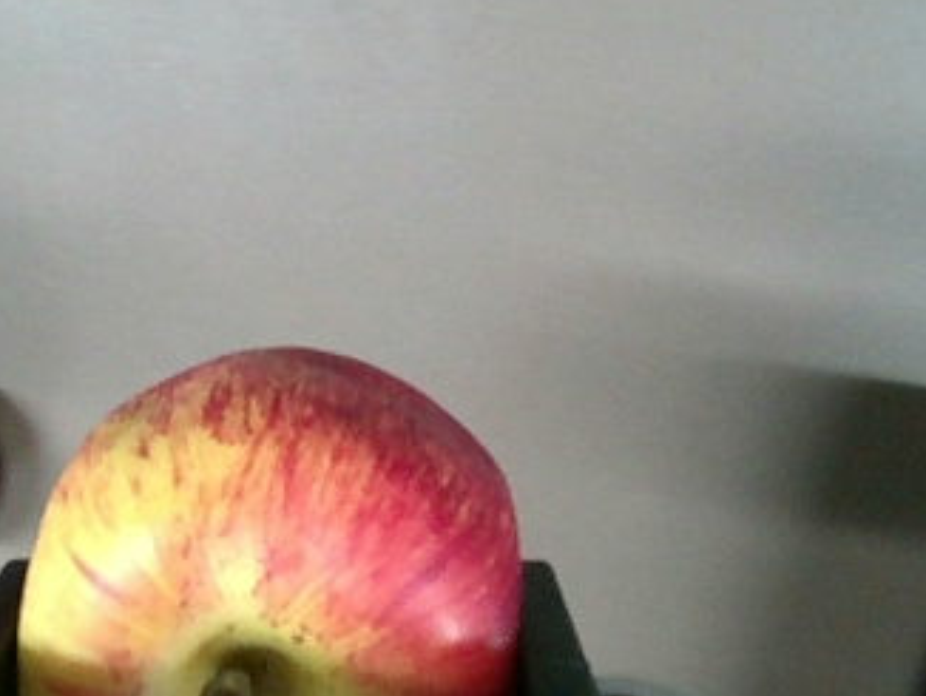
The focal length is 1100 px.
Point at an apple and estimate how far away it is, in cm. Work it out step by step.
Pixel: (274, 580)
Edges: (21, 623), (515, 623)
Size in pixels = 515 - 21 = 494 px
Actual size ≈ 6.0 cm
Depth = focal length × actual size / size in pixels = 1100 × 6.0 / 494 = 13.4 cm
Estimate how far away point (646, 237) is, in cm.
36.5
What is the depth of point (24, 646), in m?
0.136
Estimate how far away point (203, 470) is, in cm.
13.0
